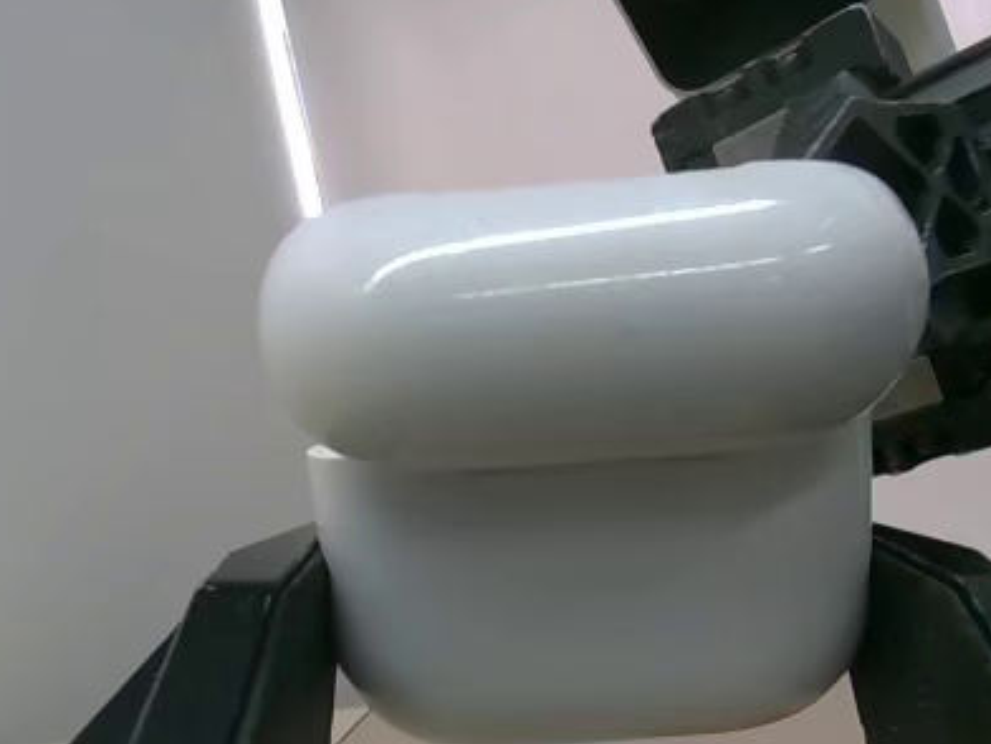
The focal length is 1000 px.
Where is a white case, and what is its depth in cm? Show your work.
Position in the image: (595, 464)
Edges: (312, 484), (871, 436)
Size in pixels = √((871 - 312)² + (484 - 436)²) = 561 px
Real size ≈ 4.7 cm
Distance from the camera = focal length · real size / size in pixels = 1000 · 4.7 / 561 = 8.4 cm
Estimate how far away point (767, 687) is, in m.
0.088
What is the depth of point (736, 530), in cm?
8.4
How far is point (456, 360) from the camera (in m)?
0.069
